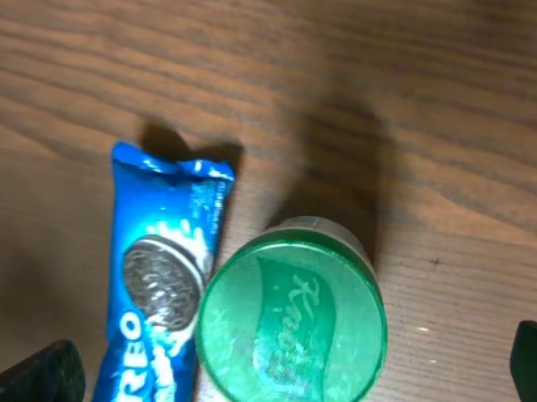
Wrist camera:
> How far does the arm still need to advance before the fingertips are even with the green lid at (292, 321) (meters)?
0.041 m
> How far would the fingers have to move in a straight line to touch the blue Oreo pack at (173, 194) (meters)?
0.130 m
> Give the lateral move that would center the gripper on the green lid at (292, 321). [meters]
right: 0.002 m
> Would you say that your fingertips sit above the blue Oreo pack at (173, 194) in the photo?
no
